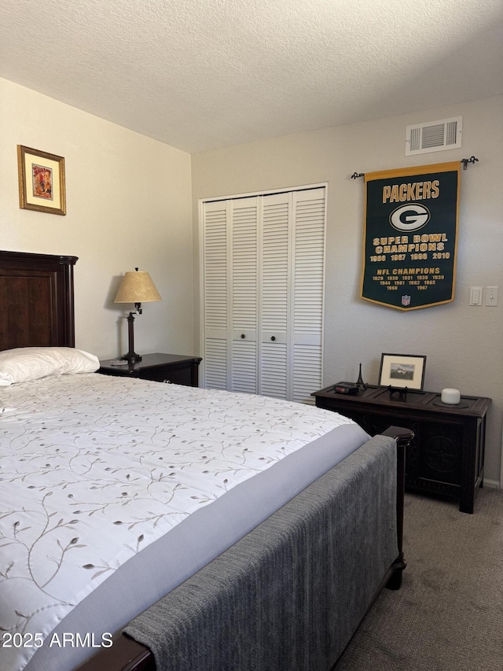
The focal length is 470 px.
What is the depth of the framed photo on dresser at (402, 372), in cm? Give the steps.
Edges: (379, 368), (424, 373)
Real size ≈ 30.8 cm
Size in the image = √((424 - 379)² + (373 - 368)²) = 45 px
Distance from the camera = focal length · real size / size in the image = 470 · 30.8 / 45 = 321.7 cm
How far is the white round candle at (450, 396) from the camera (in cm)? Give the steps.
Edges: (440, 396), (460, 396)
Real size ≈ 12.2 cm
Size in the image = 460 - 440 = 20 px
Distance from the camera = focal length · real size / size in the image = 470 · 12.2 / 20 = 286.7 cm
